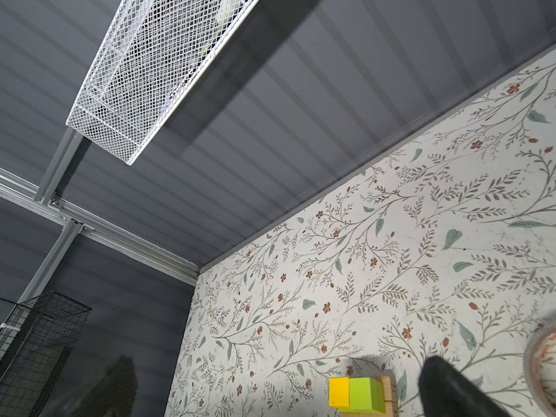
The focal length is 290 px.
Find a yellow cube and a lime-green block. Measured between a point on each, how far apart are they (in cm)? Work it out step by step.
Yellow cube: pixel (340, 383), depth ≈ 36.5 cm
Lime-green block: pixel (366, 388), depth ≈ 33.7 cm
Difference in the image plane ≈ 2.6 cm
Depth difference = 36.5 − 33.7 = 2.8 cm
Straight-line distance = √(difference in the image plane² + depth difference²) = √(2.6² + 2.8²) = 3.8 cm
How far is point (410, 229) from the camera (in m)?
0.447
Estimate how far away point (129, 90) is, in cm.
49.7
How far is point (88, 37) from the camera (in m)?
0.473
